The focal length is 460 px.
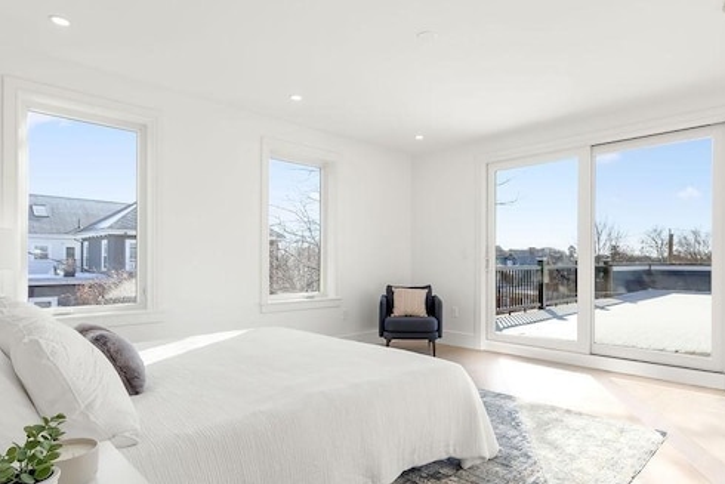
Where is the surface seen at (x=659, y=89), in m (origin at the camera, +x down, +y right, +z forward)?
(-1.25, 2.45, 3.71)

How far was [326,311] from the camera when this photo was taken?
521cm

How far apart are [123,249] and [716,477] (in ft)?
14.2

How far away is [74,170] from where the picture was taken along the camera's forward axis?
12.5 feet

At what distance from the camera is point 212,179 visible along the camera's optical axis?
14.1 ft

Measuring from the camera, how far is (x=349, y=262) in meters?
5.47

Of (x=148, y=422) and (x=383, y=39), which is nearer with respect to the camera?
(x=148, y=422)

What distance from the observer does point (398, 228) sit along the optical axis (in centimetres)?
607

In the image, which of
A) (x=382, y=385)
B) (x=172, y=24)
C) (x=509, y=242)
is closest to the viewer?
(x=382, y=385)

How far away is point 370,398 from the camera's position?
1.95 meters

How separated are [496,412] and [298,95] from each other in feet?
9.90

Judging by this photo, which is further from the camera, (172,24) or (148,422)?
(172,24)

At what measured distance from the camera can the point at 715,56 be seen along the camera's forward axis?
312 centimetres

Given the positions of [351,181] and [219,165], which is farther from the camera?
[351,181]

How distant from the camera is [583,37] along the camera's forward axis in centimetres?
291

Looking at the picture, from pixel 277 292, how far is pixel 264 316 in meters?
0.42

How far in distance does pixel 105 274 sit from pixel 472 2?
3416 millimetres

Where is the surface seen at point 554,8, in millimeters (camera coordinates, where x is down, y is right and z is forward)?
(-1313, 1082, 2581)

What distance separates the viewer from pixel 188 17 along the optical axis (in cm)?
283

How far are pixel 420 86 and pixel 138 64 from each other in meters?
2.13

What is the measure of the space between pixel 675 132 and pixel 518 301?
91.1 inches

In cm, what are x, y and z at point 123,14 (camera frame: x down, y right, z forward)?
(-132, -138, 282)

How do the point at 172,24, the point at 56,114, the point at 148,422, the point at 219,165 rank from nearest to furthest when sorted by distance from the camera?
1. the point at 148,422
2. the point at 172,24
3. the point at 56,114
4. the point at 219,165
